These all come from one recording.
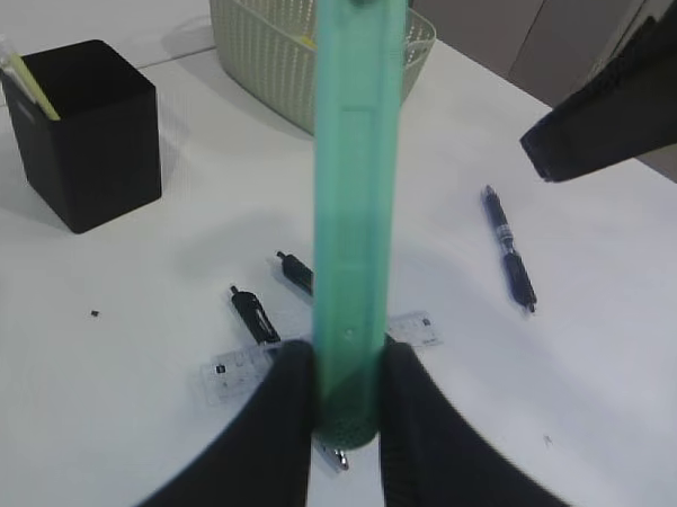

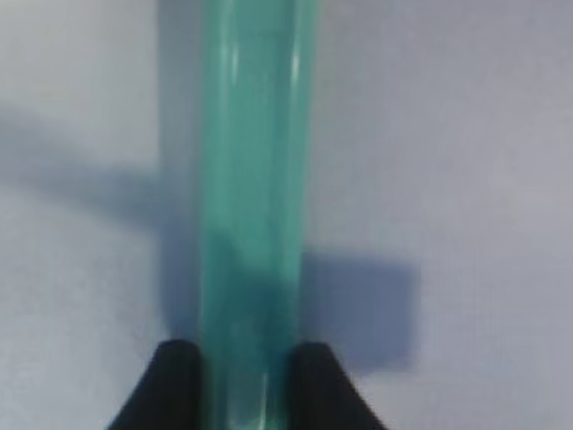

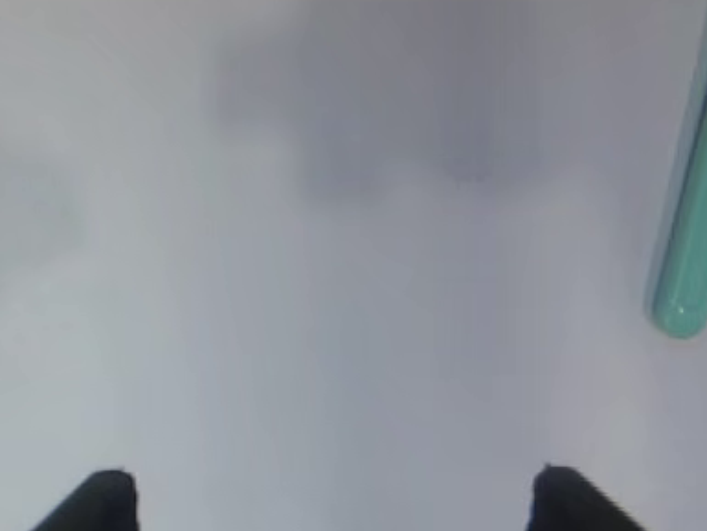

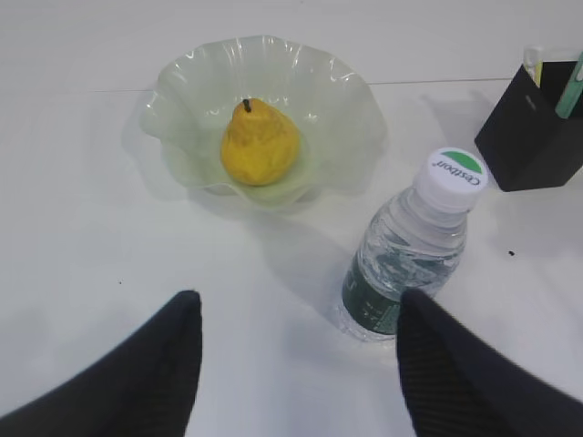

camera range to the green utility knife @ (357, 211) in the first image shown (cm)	10
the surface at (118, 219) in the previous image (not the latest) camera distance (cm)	25
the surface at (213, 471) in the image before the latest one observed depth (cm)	26
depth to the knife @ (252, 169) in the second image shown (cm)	11
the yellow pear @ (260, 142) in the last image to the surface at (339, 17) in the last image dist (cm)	32
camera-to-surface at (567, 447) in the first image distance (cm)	37
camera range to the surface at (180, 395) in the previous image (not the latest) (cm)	26
